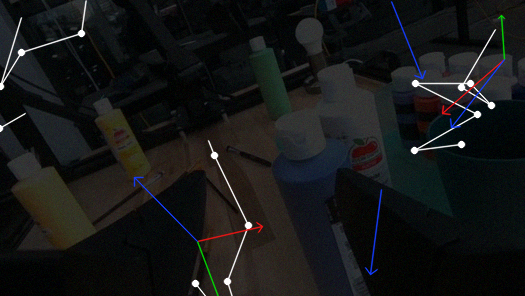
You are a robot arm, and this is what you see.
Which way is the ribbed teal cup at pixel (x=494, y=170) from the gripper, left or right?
Right
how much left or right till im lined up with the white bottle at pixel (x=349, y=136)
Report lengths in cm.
Right 7.0 centimetres
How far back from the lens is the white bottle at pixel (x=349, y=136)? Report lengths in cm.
24.8 centimetres
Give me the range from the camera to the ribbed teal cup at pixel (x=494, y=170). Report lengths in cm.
18.9 centimetres
